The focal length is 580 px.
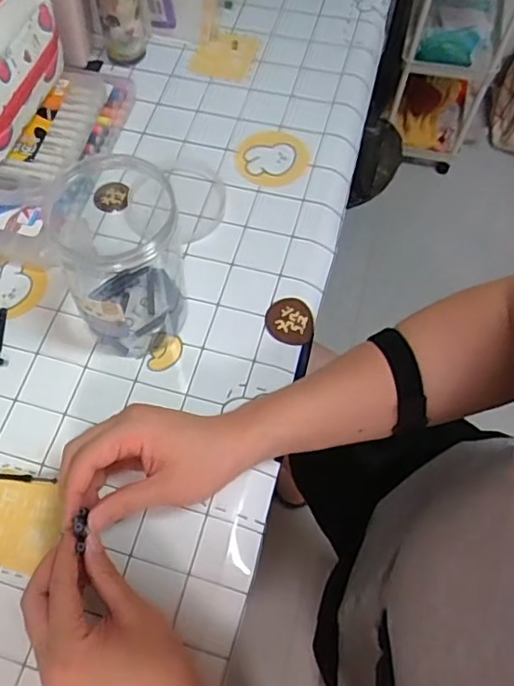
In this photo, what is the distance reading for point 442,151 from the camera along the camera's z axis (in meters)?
1.695

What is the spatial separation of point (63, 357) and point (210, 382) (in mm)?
140

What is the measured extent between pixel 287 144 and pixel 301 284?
0.190 metres

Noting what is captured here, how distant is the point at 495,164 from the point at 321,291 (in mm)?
1404

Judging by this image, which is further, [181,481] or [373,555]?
[373,555]

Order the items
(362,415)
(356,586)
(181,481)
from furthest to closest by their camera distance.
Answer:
1. (356,586)
2. (362,415)
3. (181,481)

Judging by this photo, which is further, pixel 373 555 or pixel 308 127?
pixel 308 127

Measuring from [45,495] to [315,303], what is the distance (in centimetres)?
31.3

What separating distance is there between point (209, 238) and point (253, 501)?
0.275 metres

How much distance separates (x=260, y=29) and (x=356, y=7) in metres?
0.132

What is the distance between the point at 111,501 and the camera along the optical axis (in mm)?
410

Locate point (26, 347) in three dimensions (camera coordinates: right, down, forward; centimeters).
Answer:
(-22.1, 0.6, 52.7)

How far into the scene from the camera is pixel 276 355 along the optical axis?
0.542 metres

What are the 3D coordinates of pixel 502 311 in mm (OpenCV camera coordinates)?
(176, -20, 449)

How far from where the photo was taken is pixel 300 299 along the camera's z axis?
1.891 ft

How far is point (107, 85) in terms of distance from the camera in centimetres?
65.9

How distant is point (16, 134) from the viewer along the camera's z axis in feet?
1.840

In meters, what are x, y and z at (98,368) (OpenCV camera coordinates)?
(-0.150, 0.026, 0.522)

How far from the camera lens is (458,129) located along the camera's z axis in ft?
5.803

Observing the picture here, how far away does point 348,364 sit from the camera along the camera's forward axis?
471mm

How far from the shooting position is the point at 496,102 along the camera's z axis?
5.785ft

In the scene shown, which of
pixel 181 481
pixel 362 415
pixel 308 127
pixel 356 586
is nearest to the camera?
pixel 181 481

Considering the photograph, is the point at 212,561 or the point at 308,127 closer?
the point at 212,561
